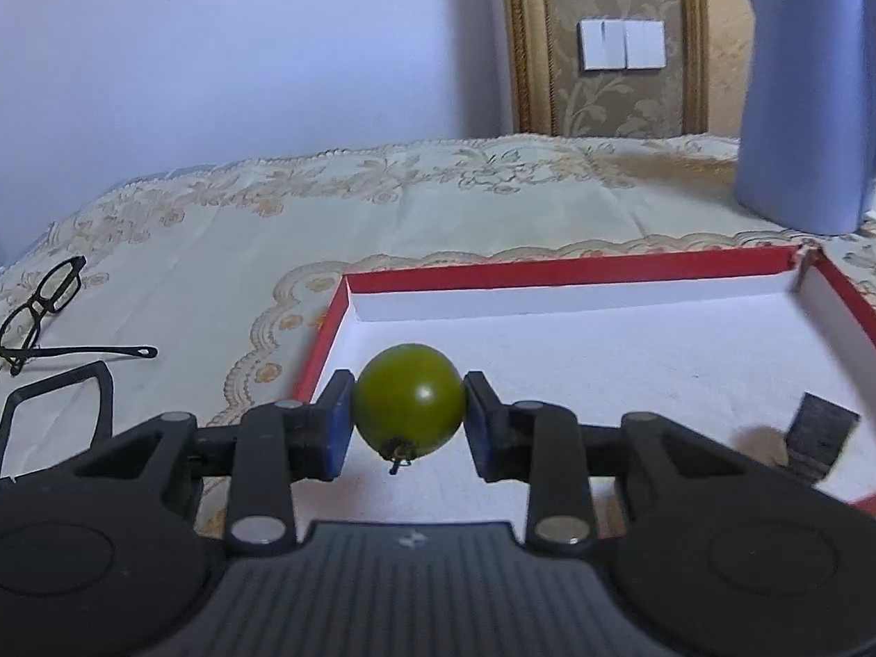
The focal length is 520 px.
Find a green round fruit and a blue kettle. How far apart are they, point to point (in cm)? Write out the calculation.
Green round fruit: pixel (409, 394), depth ≈ 12.8 cm
Blue kettle: pixel (810, 165), depth ≈ 34.1 cm
Offset across the image ≈ 35.9 cm
Depth offset = 34.1 - 12.8 = 21.3 cm
Distance = √(offset across the image² + depth offset²) = √(35.9² + 21.3²) = 41.7 cm
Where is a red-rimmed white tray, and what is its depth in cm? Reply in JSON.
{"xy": [717, 341], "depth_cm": 26.2}
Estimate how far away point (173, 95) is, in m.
0.875
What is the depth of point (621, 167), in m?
0.528
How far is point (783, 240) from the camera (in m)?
0.354
